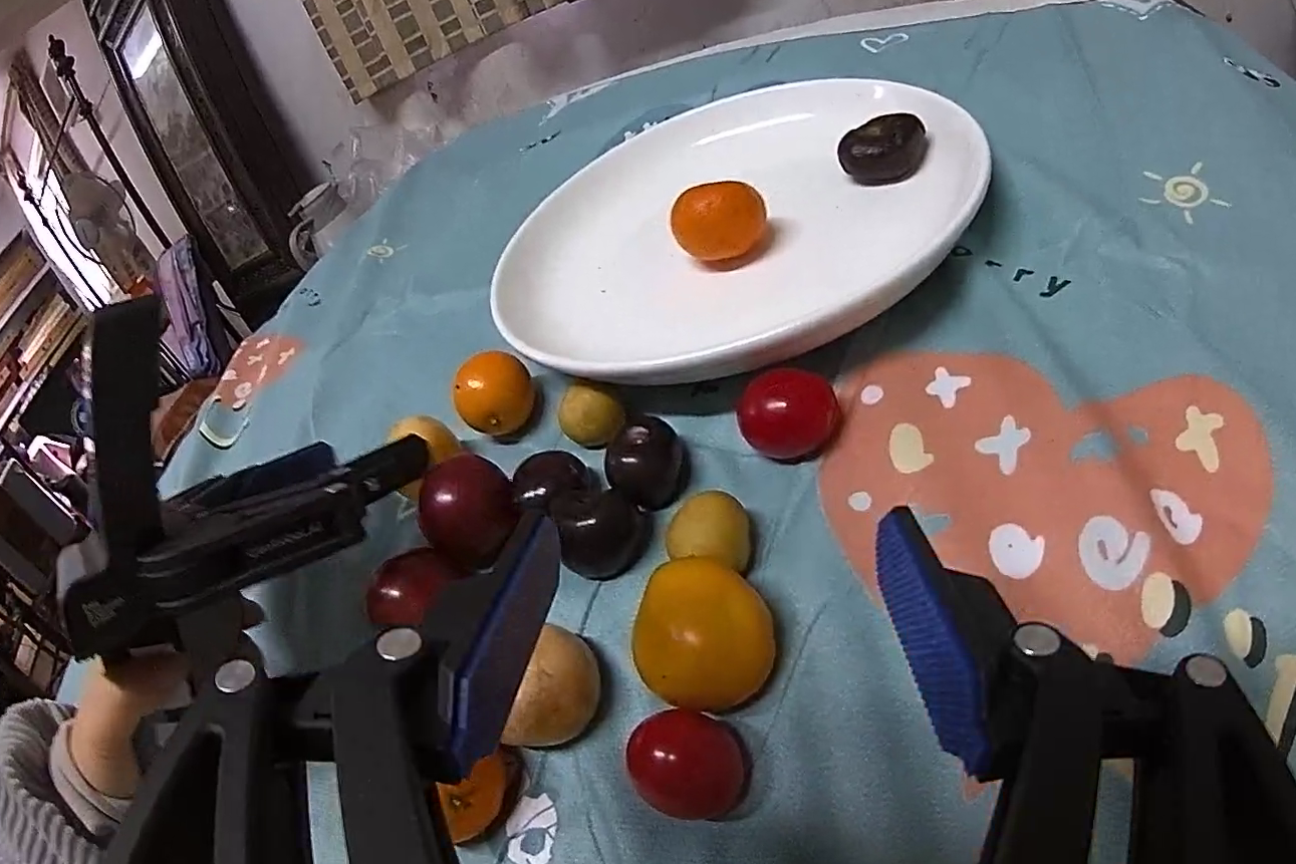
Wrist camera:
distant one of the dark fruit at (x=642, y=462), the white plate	white plate
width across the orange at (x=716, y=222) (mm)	45
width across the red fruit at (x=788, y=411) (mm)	34
